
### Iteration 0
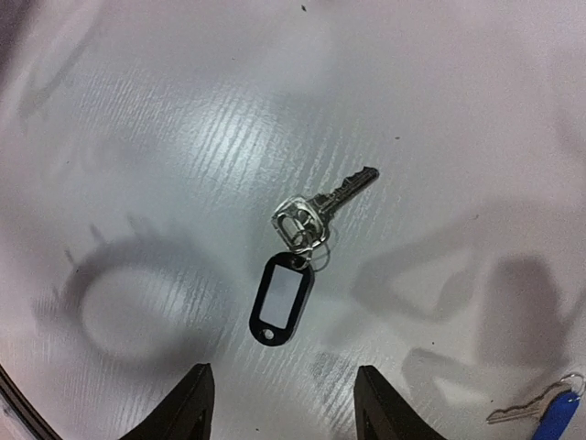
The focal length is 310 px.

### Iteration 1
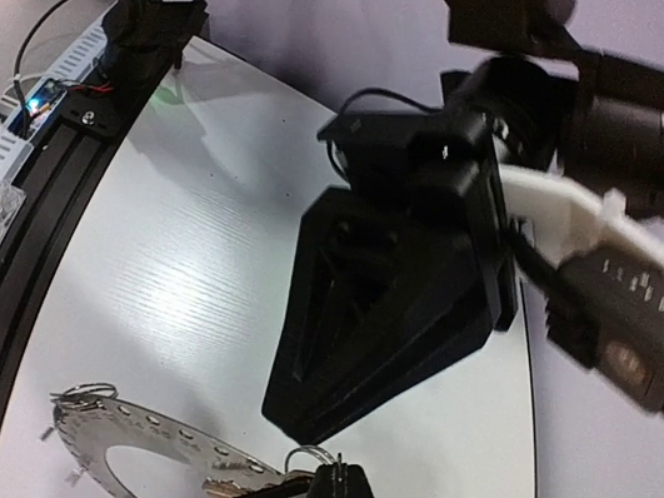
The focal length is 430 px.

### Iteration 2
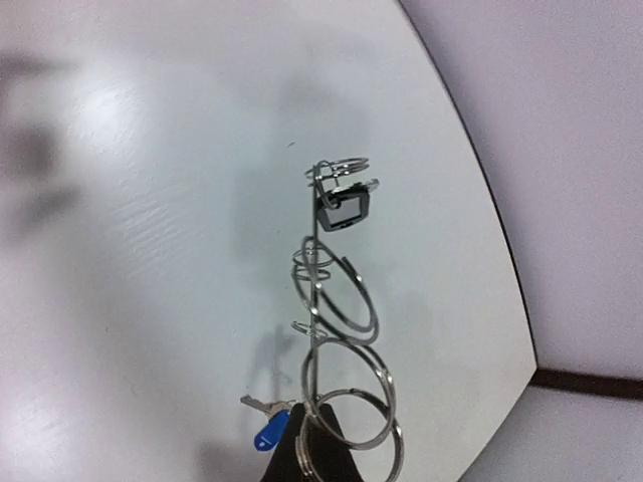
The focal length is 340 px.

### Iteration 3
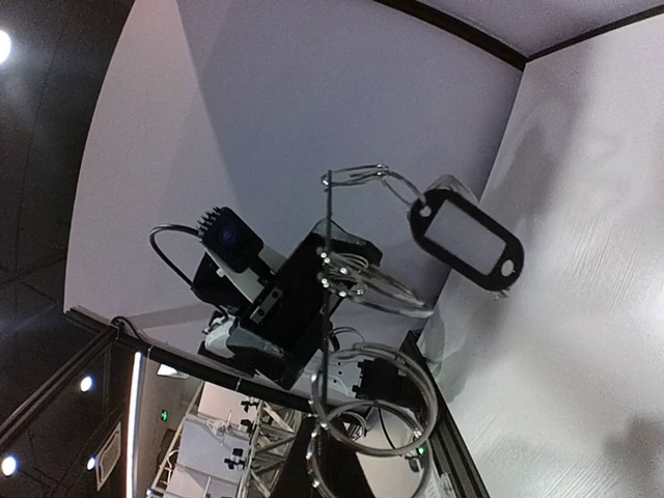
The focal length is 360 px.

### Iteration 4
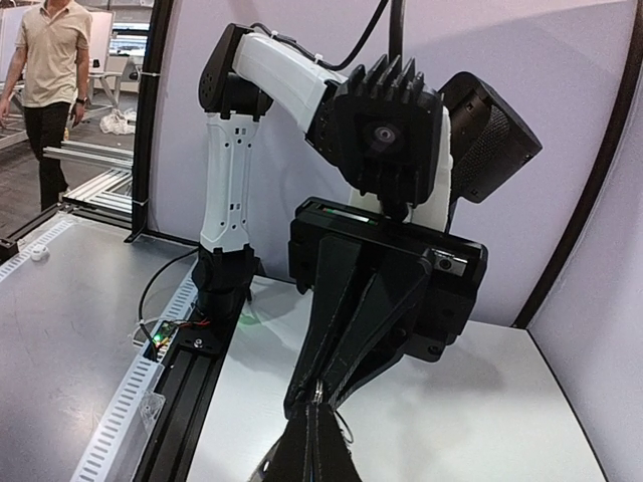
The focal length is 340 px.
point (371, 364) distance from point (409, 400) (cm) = 42
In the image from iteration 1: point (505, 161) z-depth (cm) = 15
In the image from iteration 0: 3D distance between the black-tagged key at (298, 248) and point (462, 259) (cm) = 8
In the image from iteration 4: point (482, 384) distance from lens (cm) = 57
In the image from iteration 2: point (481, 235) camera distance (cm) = 46
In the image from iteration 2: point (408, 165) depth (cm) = 41
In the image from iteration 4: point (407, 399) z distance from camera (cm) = 51
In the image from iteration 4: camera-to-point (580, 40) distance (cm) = 50
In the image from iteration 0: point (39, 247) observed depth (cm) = 20
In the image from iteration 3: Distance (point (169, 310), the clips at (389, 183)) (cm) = 61
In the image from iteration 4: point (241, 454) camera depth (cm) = 37
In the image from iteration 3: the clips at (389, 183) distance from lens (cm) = 76
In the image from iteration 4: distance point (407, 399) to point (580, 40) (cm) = 81
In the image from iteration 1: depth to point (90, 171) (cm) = 38
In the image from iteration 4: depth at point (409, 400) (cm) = 51
